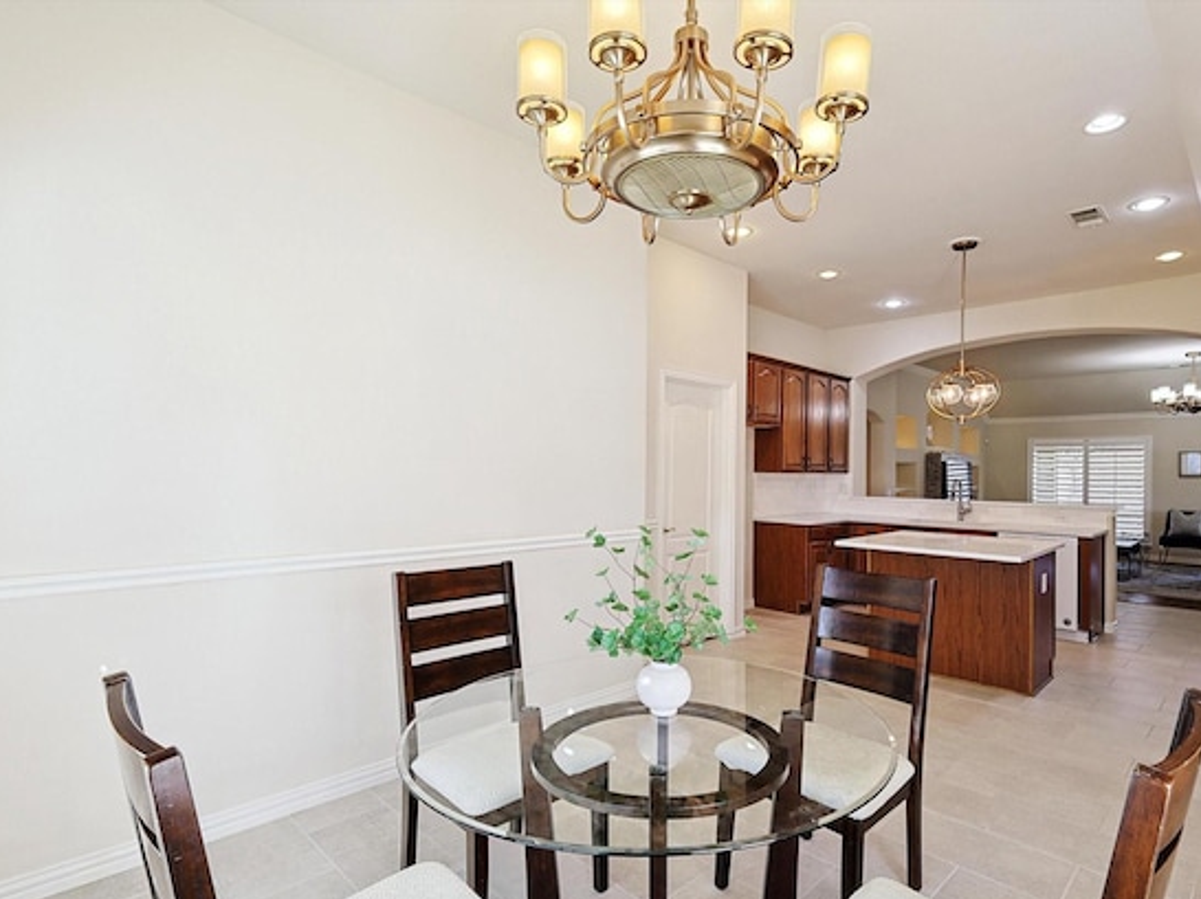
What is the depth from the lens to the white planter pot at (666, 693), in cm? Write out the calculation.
Edges: (634, 687), (692, 687)
Physical span across the line of sight ≈ 14.8 cm
Apparent span = 692 − 634 = 58 px
Focal length ≈ 670 px
Distance from the camera = focal length × physical span / apparent span = 670 × 14.8 / 58 = 171.0 cm
